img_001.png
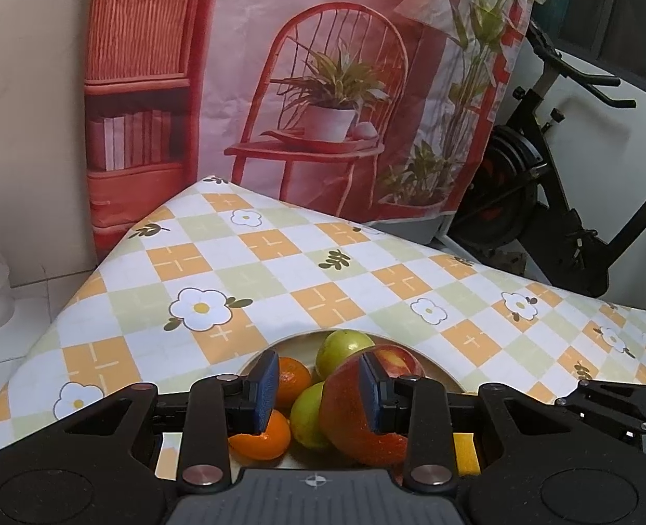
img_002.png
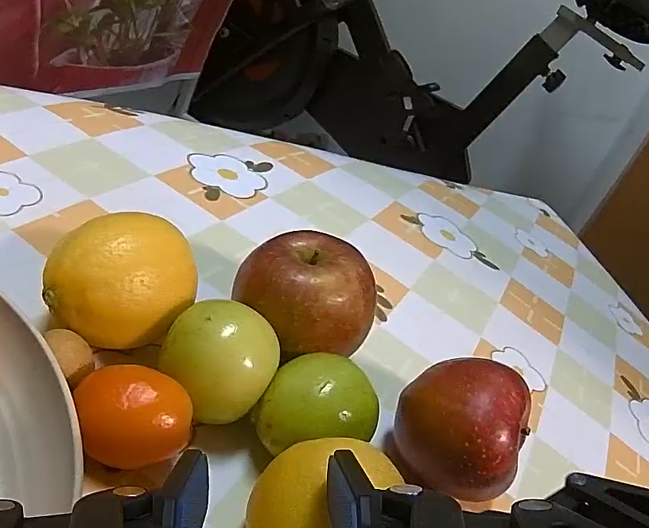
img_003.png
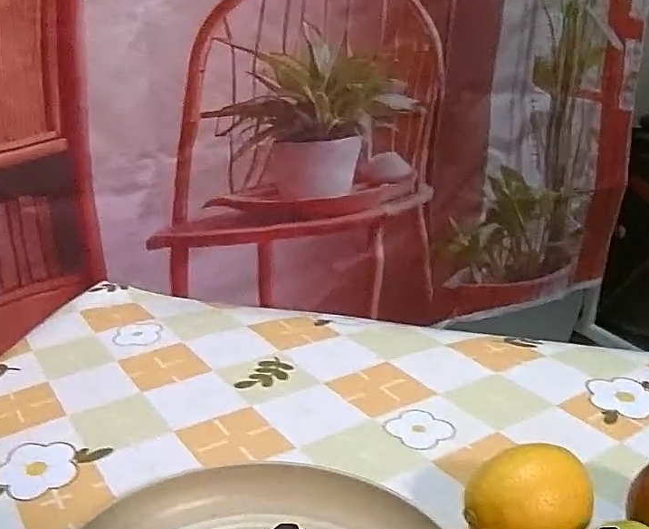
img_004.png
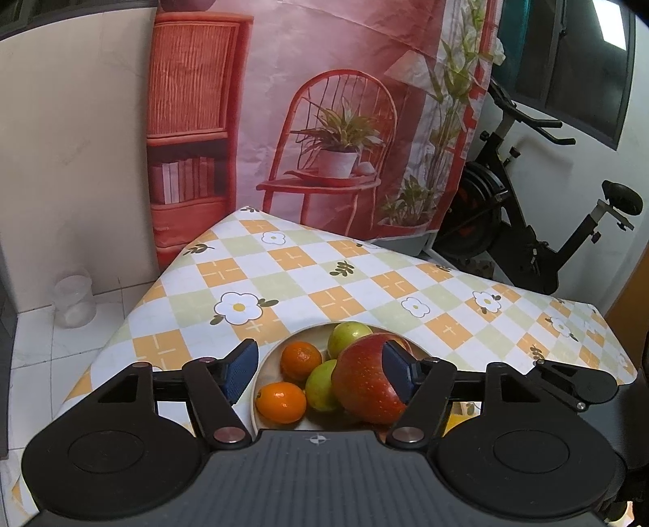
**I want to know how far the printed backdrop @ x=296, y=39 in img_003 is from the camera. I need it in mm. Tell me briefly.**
Roughly 855 mm from the viewpoint.

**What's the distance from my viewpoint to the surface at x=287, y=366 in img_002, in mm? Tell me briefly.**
Somewhere near 223 mm.

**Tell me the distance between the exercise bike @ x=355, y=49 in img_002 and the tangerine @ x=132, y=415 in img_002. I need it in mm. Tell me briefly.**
Close to 1210 mm.

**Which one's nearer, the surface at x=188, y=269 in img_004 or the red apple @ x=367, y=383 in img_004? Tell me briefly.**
Going with the red apple @ x=367, y=383 in img_004.

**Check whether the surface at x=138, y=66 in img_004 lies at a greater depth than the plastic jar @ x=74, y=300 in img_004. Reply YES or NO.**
NO.

